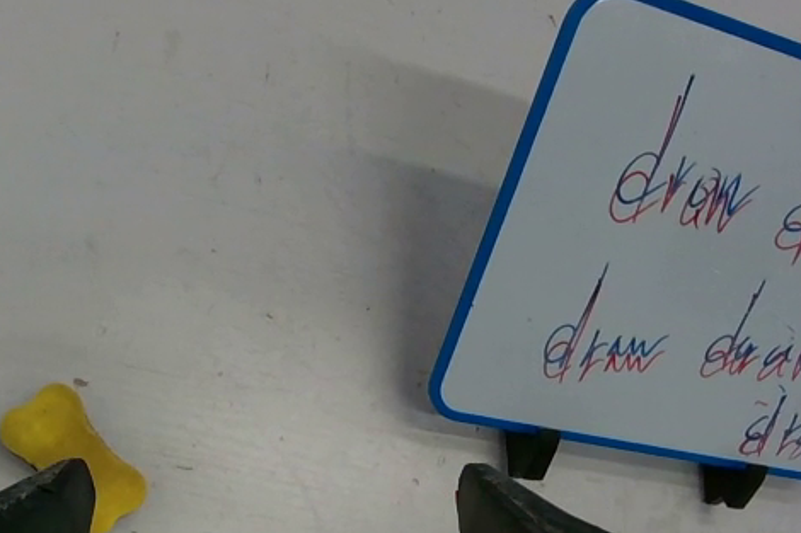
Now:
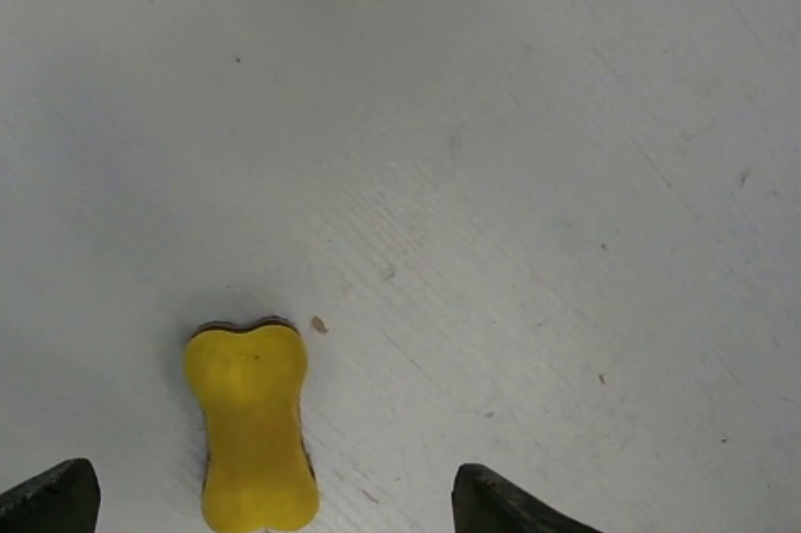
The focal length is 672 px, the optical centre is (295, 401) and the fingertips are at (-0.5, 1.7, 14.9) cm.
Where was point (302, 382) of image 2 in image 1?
[83, 410]
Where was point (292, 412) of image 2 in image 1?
[89, 431]
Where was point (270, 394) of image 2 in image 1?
[66, 427]
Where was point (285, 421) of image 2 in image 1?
[87, 438]
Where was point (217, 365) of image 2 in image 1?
[23, 428]
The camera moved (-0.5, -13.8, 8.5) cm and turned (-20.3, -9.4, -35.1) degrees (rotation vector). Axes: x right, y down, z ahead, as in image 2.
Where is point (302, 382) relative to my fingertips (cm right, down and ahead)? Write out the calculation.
Match in image 1: (83, 410)
Lens distortion: small
With the camera's turn undone = (83, 410) rotated by (20.3, 9.4, 35.1) degrees = (289, 81)
Shift in y = 81 − 382 = -301 px
Pixels from centre = 81 − 401 = -320 px
Depth = (focal length × move down − pixels from centre × move ahead) / shift = (672 × (-13.8) − (-320) × 8.5) / (-301) = (-9273.6 − (-2720)) / (-301) = -6553.6 / (-301) = 21.8 cm
Right of the camera = (x − centre x) × depth / focal length = (302 − 295) × 21.8 / 672 = 0.2 cm
Down from the camera = (y − centre y) × depth / focal length = (382 − 401) × 21.8 / 672 = -0.6 cm
From the fingertips = (right, down, depth) − fingertips = (0.2, -0.6, 21.8) − (-0.5, 1.7, 14.9) = (0.7, -2.3, 6.9) cm
Would closing now pinch that exact spot? no
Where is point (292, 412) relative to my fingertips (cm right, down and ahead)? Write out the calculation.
Match in image 1: (89, 431)
Lens distortion: small
With the camera's turn undone = (89, 431) rotated by (20.3, 9.4, 35.1) degrees = (283, 105)
Shift in y = 105 − 412 = -307 px
Pixels from centre = 105 − 401 = -296 px
Depth = (focal length × move down − pixels from centre × move ahead) / shift = (672 × (-13.8) − (-296) × 8.5) / (-307) = (-9273.6 − (-2516)) / (-307) = -6757.6 / (-307) = 22.0 cm
Right of the camera = (x − centre x) × depth / focal length = (292 − 295) × 22.0 / 672 = -0.1 cm
Down from the camera = (y − centre y) × depth / focal length = (412 − 401) × 22.0 / 672 = 0.4 cm
From the fingertips = (right, down, depth) − fingertips = (-0.1, 0.4, 22.0) − (-0.5, 1.7, 14.9) = (0.4, -1.3, 7.1) cm
Would closing now pinch that exact spot? no
